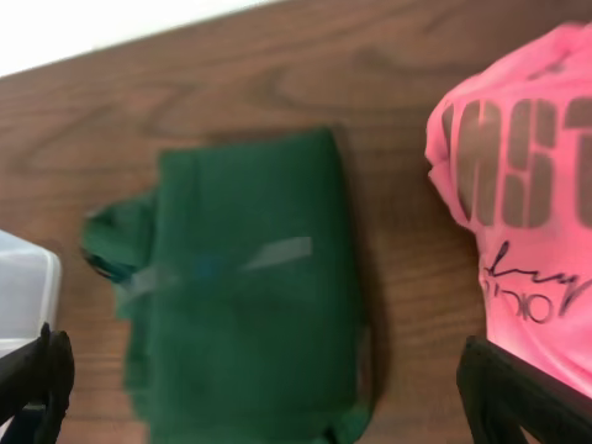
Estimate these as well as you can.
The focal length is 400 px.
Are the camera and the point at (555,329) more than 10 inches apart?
no
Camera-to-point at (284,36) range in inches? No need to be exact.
It's roughly 12 inches from the lens.
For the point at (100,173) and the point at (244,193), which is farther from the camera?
I think the point at (100,173).
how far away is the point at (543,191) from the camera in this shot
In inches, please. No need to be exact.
Maybe 7 inches.
